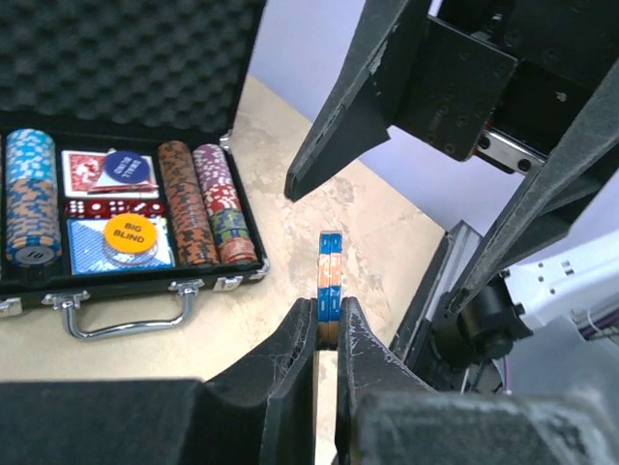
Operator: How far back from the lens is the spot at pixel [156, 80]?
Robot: It's about 0.504m away.
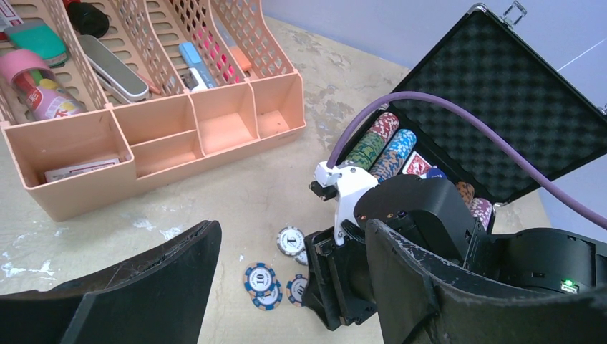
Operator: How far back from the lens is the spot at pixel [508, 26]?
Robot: It's about 0.429m away.
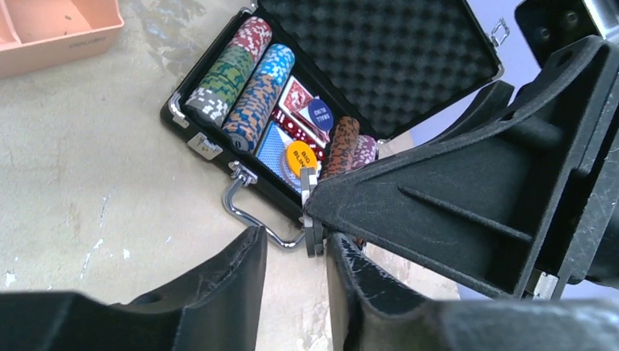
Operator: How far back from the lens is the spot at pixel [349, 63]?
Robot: It's about 0.488m away.
